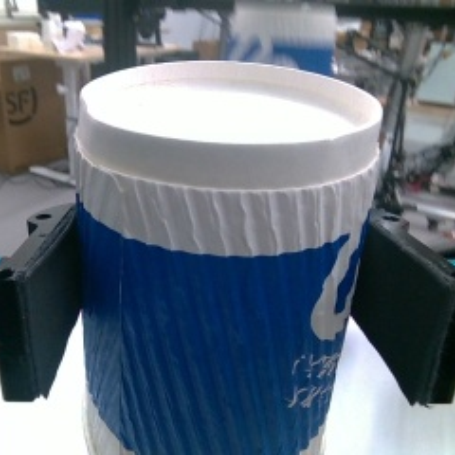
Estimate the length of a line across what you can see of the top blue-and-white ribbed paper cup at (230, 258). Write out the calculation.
Real size ≈ 5.3 cm
Opposite edges: (84, 258), (357, 258)
Size in the image = 357 - 84 = 273 px
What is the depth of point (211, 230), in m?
0.066
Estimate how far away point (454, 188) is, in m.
2.510
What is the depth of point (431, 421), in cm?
39.3
